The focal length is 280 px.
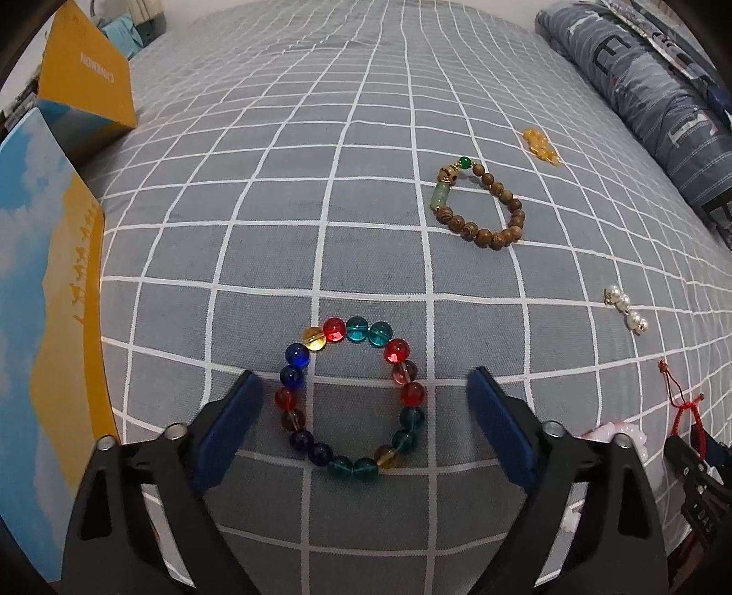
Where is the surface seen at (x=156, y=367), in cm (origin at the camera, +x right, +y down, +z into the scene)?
(-9.9, 3.2, 10.4)

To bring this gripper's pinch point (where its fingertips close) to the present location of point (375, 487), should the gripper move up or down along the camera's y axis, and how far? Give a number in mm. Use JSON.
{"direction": "down", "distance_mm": 37}

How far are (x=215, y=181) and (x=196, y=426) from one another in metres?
0.149

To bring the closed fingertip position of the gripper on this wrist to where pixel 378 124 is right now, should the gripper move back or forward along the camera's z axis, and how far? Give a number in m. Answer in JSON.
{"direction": "forward", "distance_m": 0.055}

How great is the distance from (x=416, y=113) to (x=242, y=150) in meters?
0.146

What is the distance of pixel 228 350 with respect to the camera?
0.362 ft

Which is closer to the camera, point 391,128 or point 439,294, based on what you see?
point 439,294

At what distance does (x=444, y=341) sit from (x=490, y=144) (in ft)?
0.565

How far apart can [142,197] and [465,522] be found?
0.268 meters

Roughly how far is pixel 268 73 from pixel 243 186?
0.244 metres

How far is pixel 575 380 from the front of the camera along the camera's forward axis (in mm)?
108

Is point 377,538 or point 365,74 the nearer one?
point 377,538

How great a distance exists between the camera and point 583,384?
107mm

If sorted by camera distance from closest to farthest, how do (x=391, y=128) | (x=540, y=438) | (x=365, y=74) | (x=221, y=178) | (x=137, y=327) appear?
(x=540, y=438) → (x=137, y=327) → (x=221, y=178) → (x=391, y=128) → (x=365, y=74)

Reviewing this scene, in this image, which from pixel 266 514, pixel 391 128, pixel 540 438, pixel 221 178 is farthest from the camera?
pixel 391 128

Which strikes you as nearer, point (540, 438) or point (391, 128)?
point (540, 438)

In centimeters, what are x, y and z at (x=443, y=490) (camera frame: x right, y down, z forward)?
(3.1, 7.5, 9.0)

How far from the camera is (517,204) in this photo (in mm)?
145

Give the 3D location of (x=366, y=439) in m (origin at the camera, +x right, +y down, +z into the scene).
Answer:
(0.001, 0.053, 0.099)

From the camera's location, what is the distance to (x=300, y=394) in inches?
4.16

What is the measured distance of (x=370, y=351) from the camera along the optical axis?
4.48 inches

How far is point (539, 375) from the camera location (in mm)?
109

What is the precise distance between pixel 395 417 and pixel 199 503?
78mm

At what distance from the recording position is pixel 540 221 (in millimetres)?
148

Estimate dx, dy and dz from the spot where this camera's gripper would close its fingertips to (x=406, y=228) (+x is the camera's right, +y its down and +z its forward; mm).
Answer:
(22, -71, 7)

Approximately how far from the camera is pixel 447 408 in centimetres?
10.4

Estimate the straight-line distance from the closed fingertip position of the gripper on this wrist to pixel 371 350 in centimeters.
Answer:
2.2
